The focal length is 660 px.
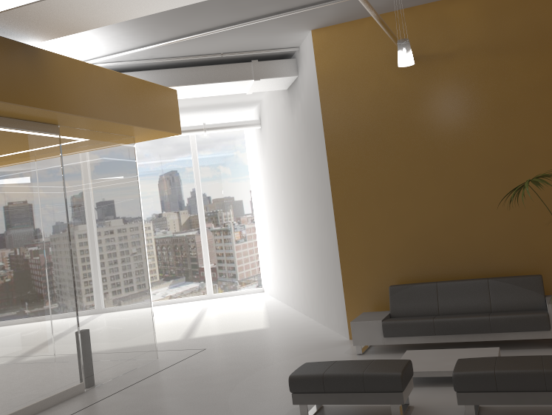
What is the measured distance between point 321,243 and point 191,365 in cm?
290

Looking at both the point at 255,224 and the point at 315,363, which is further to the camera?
the point at 255,224

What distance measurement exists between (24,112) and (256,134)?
29.3ft

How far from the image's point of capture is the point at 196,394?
23.7 feet

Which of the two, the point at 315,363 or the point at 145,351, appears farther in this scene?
the point at 145,351

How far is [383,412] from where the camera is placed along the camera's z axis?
19.3 feet

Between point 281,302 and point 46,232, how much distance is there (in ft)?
25.9

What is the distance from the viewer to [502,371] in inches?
207

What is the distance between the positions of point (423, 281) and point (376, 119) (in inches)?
91.5

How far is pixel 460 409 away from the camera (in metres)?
5.75

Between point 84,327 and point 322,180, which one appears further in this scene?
point 322,180

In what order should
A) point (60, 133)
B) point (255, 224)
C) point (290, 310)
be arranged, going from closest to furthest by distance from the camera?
point (60, 133)
point (290, 310)
point (255, 224)

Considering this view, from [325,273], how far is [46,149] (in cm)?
474

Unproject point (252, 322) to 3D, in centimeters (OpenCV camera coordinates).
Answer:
(-44, 212, 1220)

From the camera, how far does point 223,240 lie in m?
17.3

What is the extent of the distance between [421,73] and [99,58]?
4637 mm

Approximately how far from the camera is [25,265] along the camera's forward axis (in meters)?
7.22

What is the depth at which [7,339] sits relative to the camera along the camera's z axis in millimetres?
6847

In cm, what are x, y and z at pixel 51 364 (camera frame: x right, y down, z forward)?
(-257, 179, 744)

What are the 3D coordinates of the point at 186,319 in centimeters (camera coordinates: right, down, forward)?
(-185, 232, 1354)

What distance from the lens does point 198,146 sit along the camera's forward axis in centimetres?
1727

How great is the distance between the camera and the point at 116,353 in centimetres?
863

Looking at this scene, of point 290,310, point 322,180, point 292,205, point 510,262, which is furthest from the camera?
point 290,310
